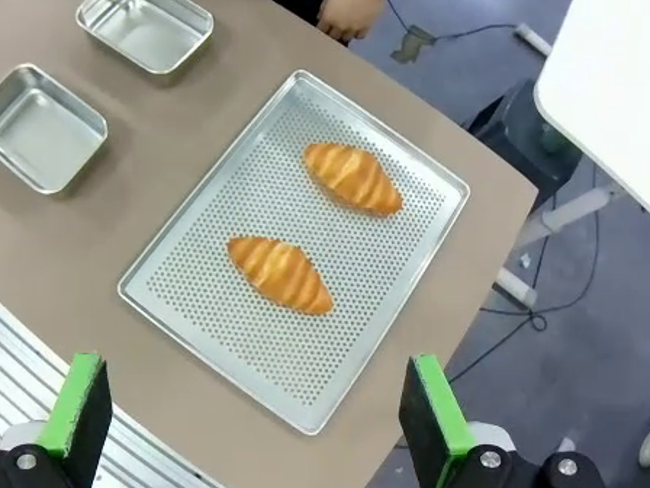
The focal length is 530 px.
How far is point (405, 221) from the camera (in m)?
0.696
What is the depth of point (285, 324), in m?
0.647
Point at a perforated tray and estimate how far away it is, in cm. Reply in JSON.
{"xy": [298, 362], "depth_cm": 63.4}
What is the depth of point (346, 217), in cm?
69.2
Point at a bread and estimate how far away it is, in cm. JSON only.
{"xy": [276, 267], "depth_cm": 61.9}
